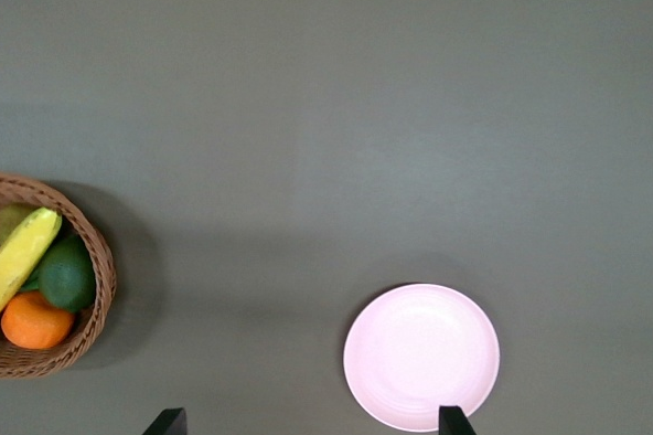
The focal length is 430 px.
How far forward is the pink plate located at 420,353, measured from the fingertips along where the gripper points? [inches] 15.1 in
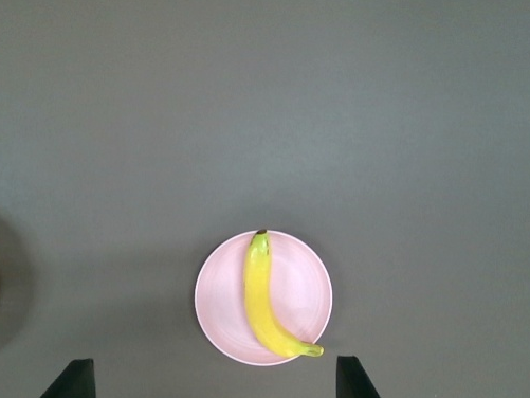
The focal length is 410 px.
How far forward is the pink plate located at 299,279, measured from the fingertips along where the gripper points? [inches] 16.9 in
